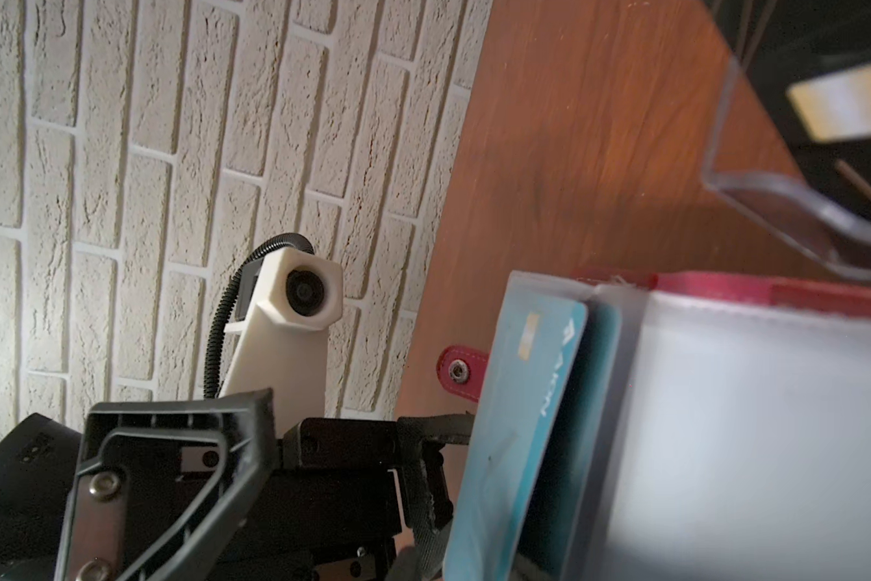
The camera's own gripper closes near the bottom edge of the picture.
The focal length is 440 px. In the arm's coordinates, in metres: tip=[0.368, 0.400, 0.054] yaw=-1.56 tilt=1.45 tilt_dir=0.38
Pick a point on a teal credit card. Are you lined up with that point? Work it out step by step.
Teal credit card: at (540, 326)
Going straight down, the gripper lands at: (477, 570)
Error right in the picture ≈ 0.038 m
Error up in the picture ≈ 0.035 m
Picture right, in the arm's axes = (cos(yaw), sin(yaw)) = (cos(-1.56), sin(-1.56)) = (0.011, -1.000)
Picture up, in the arm's axes = (-sin(yaw), cos(yaw)) = (1.000, 0.011)
Move = error right × picture right + error up × picture up = 0.038 × (0.011, -1.000) + 0.035 × (1.000, 0.011) = (0.035, -0.038) m
New position = tip + move = (0.368, 0.400) + (0.035, -0.038) = (0.403, 0.362) m
Length of the move = √(0.035² + (-0.038)²) = 0.052 m
Lined up (within 0.02 m)? 0.052 ≥ 0.02, so no
